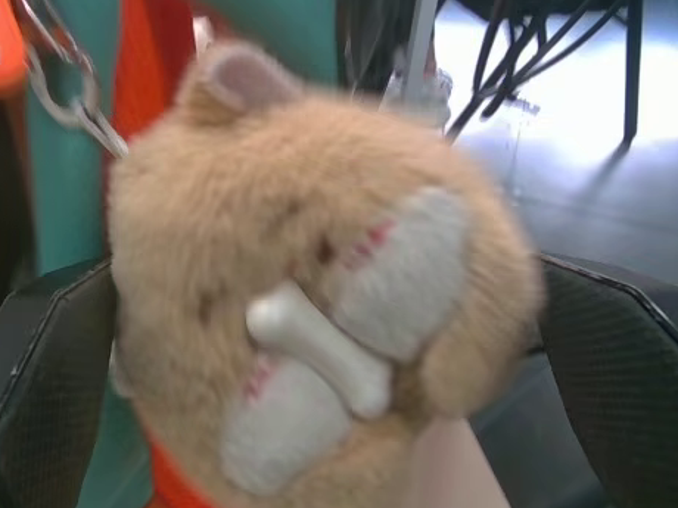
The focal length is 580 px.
- Ignore everything else; how wide is the plush?
- 63 millimetres.
